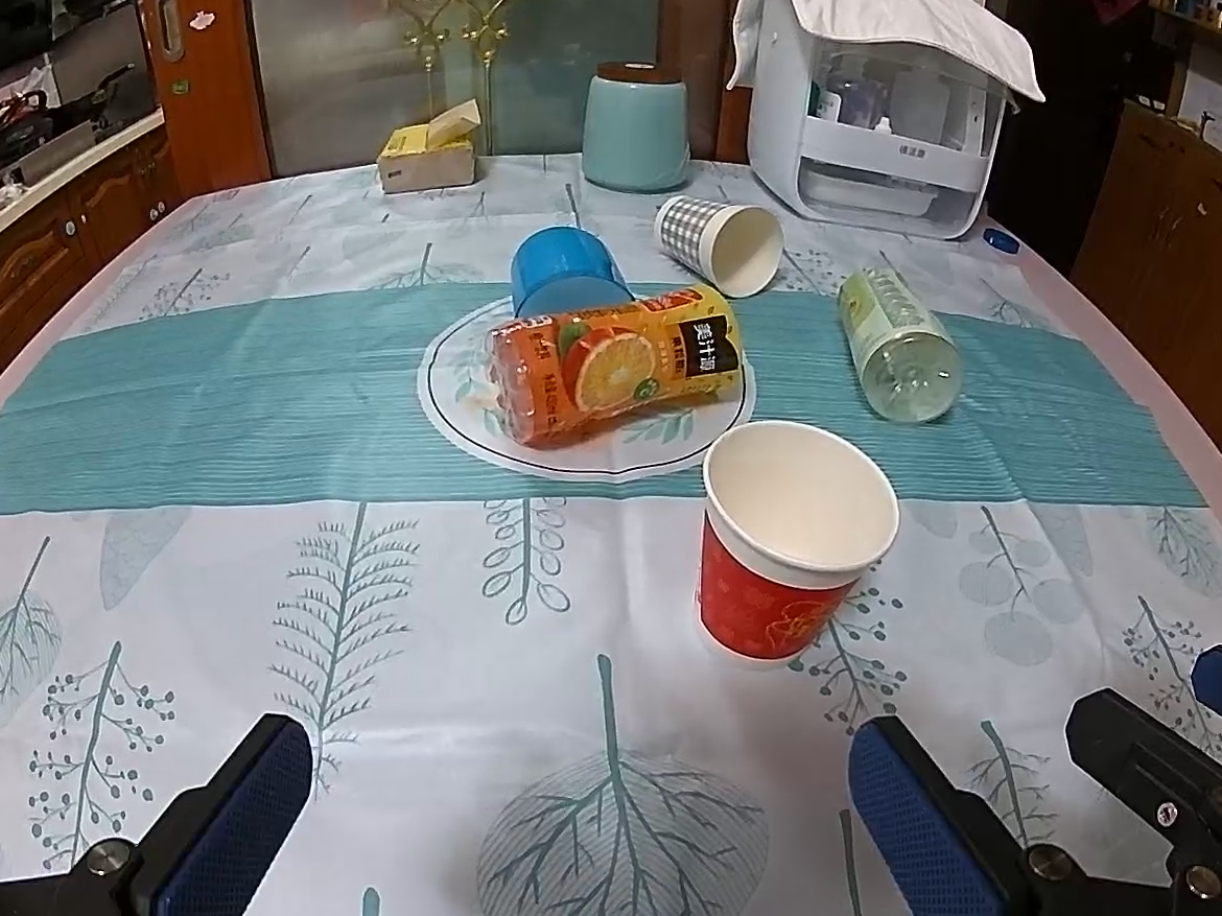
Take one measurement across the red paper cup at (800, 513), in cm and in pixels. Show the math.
Physical size ≈ 8.6 cm
Endpoints: (794, 655), (804, 425)
Size in pixels = sqrt((804 - 794)^2 + (655 - 425)^2) = 230 px
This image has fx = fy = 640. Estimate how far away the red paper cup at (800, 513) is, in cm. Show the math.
Depth = focal length * physical size / size in pixels = 640 * 8.6 / 230 = 23.9 cm
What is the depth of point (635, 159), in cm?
55.6
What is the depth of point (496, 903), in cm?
18.5
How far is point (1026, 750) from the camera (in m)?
0.214
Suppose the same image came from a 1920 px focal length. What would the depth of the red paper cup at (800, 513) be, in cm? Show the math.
Depth = focal length * physical size / size in pixels = 1920 * 8.6 / 230 = 71.8 cm
